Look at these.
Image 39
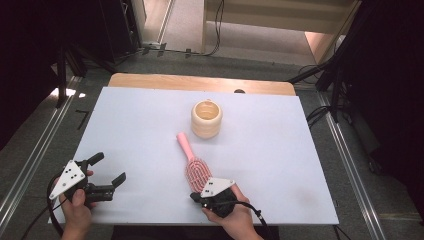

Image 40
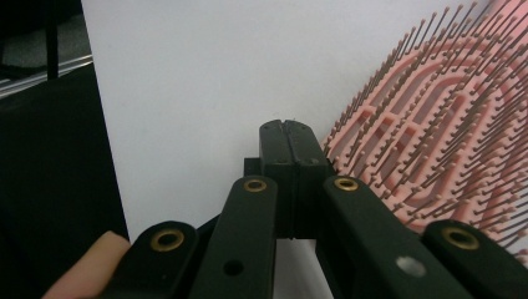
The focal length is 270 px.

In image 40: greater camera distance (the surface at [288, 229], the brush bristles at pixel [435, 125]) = brush bristles at pixel [435, 125]
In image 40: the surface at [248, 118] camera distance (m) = 0.130
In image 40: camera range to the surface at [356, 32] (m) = 0.156
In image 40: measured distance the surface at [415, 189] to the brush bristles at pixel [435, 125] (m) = 0.034
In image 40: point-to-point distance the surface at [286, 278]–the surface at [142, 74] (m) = 0.123
